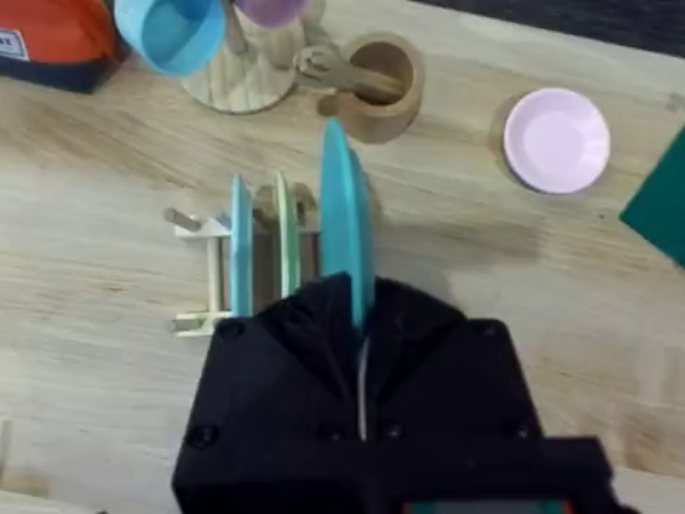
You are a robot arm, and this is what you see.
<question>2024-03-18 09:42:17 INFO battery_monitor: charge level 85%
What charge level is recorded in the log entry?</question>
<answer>85%</answer>
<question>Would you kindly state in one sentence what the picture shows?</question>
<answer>The picture shows a black gripper holding a teal plate at a small dish rack on a wooden surface, with cups and other tableware nearby.</answer>
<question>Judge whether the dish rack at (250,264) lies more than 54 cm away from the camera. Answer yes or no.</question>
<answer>no</answer>
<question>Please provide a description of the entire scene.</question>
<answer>A black gripper reaches over a light wooden surface and holds a teal plate above a small rack containing other plates. A pink plate lies to the right, with part of a green object at the right edge. Cups and a wooden cup containing utensils stand near the top, beside an orange and dark blue item in the corner.</answer>
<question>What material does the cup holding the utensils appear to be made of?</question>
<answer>It appears to be wood.</answer>
